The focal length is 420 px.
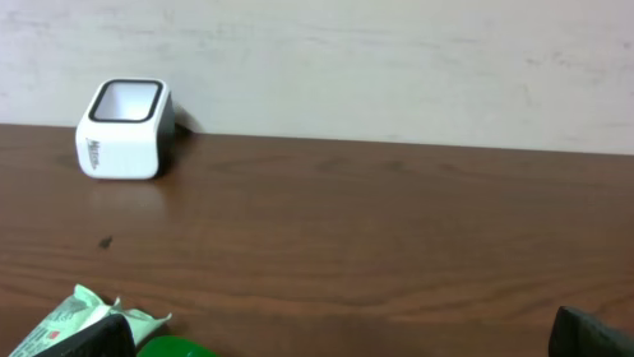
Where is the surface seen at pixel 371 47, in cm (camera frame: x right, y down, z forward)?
(7.2, -17.0, 54.5)

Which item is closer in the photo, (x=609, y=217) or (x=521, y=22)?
(x=609, y=217)

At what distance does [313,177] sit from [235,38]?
209mm

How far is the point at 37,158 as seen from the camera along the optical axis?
1.738 feet

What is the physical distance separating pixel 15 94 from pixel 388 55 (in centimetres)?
51.8

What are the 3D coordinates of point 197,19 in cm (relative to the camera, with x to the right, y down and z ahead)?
(-15.1, -20.1, 53.8)

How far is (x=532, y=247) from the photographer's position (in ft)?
1.300

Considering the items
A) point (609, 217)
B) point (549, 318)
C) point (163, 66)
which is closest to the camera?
point (549, 318)

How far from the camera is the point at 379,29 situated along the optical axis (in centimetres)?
53.4

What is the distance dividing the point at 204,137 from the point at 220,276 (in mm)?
300

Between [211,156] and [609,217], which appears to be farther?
[211,156]

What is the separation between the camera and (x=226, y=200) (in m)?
0.456

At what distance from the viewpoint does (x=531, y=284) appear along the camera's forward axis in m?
0.350

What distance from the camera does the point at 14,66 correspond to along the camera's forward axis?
0.576 metres

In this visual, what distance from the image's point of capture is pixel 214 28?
54.2 centimetres

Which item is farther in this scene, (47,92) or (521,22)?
(47,92)

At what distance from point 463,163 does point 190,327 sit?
0.408 metres

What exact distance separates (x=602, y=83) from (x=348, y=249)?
445 mm

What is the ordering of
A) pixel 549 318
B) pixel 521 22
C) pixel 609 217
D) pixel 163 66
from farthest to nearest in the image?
pixel 163 66 → pixel 521 22 → pixel 609 217 → pixel 549 318

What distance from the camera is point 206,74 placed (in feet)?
1.870

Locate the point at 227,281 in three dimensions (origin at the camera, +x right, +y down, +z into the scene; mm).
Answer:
(-74, 86, 347)

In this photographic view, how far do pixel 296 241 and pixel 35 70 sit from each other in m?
0.453

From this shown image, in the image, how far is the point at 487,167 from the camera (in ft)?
1.805
